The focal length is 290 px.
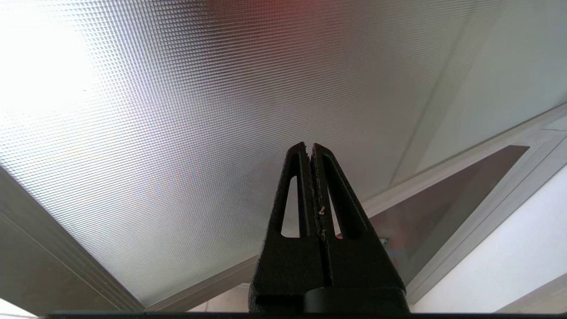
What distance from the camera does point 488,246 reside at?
620mm

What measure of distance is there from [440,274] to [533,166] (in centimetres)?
43.0

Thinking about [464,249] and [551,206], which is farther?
[464,249]

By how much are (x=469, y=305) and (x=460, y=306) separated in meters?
0.040

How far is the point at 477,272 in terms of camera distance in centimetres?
65.2

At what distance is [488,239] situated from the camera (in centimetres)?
62.0

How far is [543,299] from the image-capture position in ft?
1.588

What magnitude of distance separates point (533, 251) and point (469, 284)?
21.7 cm

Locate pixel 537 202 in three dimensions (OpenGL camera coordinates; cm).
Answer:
(44.3, -7.3, -50.5)

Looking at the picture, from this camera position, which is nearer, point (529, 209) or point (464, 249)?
point (529, 209)

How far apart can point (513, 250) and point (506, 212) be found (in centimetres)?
7.5

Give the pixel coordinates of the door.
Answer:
(177, 133)

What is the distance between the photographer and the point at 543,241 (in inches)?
19.24

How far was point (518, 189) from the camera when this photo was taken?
504 mm

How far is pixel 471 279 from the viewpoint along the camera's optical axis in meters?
0.668

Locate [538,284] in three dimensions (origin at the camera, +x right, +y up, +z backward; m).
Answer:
(0.435, -0.212, -0.493)

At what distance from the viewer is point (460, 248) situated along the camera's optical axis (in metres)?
0.662
